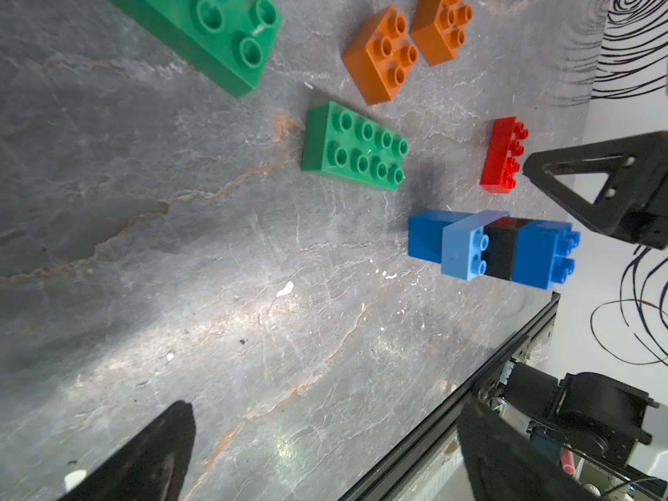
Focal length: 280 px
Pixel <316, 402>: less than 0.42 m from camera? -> yes
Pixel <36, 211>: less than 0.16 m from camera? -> yes
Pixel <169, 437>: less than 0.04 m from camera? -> no
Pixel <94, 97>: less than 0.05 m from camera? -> no
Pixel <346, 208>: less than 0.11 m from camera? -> no
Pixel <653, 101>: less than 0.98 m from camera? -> yes
